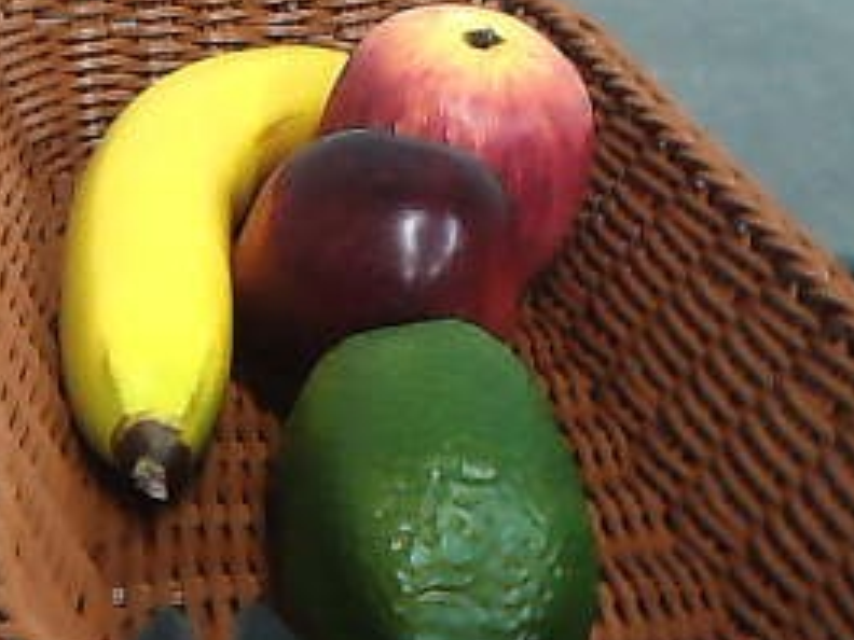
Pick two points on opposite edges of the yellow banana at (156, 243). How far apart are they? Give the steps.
Actual size ≈ 4.0 cm
Edge pixels: (71, 213), (230, 270)
Size in pixels = √((230 − 71)² + (270 − 213)²) = 169 px
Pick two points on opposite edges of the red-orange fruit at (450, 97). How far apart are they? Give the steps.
Actual size ≈ 6.9 cm
Edge pixels: (369, 30), (578, 204)
Size in pixels = √((578 − 369)² + (204 − 30)²) = 272 px
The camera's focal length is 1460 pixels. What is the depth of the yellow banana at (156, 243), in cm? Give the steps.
Distance from the camera = focal length × actual size ÷ size in pixels = 1460 × 4.0 ÷ 169 = 34.6 cm
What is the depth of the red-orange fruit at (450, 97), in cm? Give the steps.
Distance from the camera = focal length × actual size ÷ size in pixels = 1460 × 6.9 ÷ 272 = 37.0 cm
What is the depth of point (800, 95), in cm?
59.0
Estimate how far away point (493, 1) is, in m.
0.452
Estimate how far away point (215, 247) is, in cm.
33.4
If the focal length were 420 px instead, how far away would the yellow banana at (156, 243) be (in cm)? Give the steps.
Distance from the camera = focal length × actual size ÷ size in pixels = 420 × 4.0 ÷ 169 = 9.9 cm
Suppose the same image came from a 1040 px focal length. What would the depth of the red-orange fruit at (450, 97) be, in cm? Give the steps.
Distance from the camera = focal length × actual size ÷ size in pixels = 1040 × 6.9 ÷ 272 = 26.4 cm
